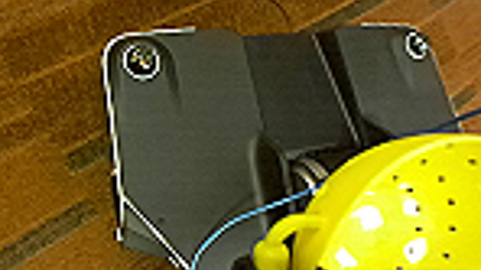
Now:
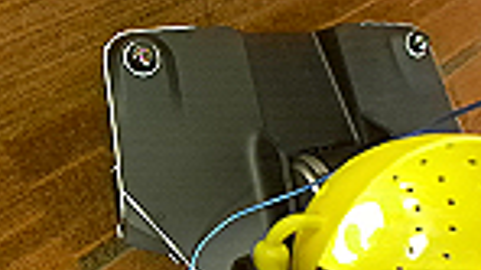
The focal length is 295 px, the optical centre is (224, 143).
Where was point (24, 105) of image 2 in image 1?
[13, 5]
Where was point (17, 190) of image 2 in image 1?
[6, 85]
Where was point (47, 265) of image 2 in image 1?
[35, 158]
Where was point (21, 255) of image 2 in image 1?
[9, 147]
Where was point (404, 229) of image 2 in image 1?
moved
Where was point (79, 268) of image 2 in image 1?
[67, 163]
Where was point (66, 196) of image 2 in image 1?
[54, 94]
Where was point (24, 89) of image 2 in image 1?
out of view
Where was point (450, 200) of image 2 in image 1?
moved
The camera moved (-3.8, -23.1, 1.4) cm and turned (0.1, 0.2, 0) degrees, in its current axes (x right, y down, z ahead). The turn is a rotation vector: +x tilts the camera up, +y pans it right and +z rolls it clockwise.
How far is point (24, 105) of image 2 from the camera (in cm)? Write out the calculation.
Match in image 1: (13, 5)
Lens distortion: small
Without the rotation = (13, 5) rotated by (-0.1, -0.2, 0) degrees = (12, 5)
Parallax in y = 5 - 105 = -100 px
Pixels from centre = 5 - 143 = -138 px
Depth = (focal length * move down - pixels from centre * move ahead) / parallax = (295 * (-23.1) - (-138) * 1.4) / (-100) = (-6814.5 - (-193.2)) / (-100) = -6621.3 / (-100) = 66.2 cm
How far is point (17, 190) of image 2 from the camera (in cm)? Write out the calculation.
Match in image 1: (6, 85)
Lens distortion: small
Without the rotation = (6, 85) rotated by (-0.1, -0.2, 0) degrees = (4, 85)
Parallax in y = 85 - 190 = -105 px
Pixels from centre = 85 - 143 = -58 px
Depth = (focal length * move down - pixels from centre * move ahead) / parallax = (295 * (-23.1) - (-58) * 1.4) / (-105) = (-6814.5 - (-81.2)) / (-105) = -6733.3 / (-105) = 64.1 cm
